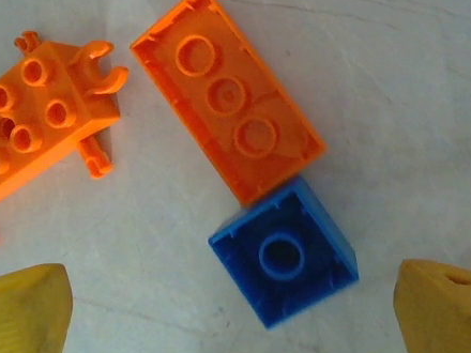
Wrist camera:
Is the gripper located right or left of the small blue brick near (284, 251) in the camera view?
left
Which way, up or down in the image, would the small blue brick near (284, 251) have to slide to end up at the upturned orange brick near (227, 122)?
up
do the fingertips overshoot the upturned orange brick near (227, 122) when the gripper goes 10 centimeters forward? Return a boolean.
true
